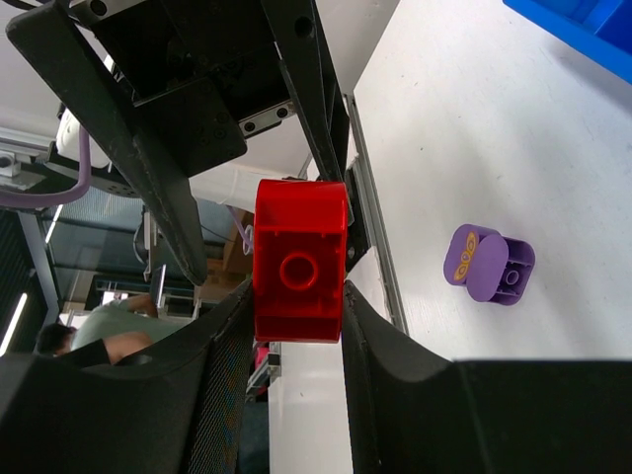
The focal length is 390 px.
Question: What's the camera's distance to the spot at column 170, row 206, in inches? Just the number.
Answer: 7

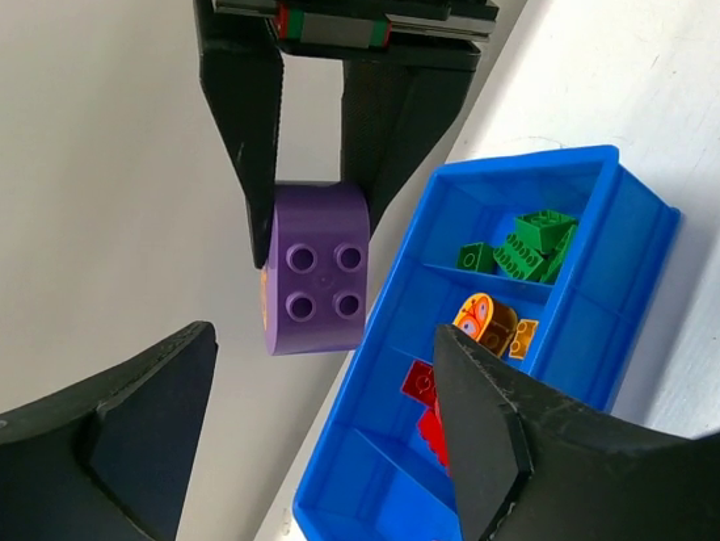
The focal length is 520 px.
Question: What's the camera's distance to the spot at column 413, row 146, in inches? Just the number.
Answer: 7

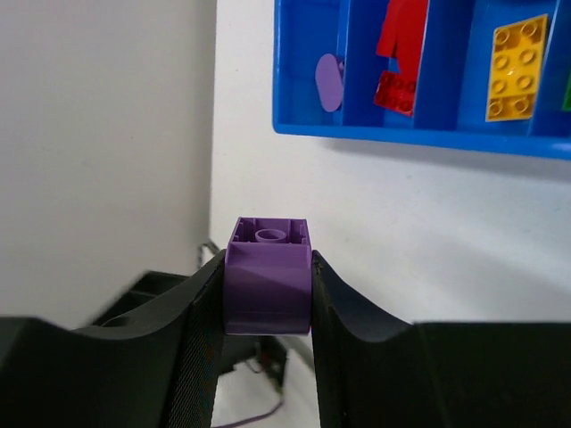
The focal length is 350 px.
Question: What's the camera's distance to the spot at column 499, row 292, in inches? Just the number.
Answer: 11

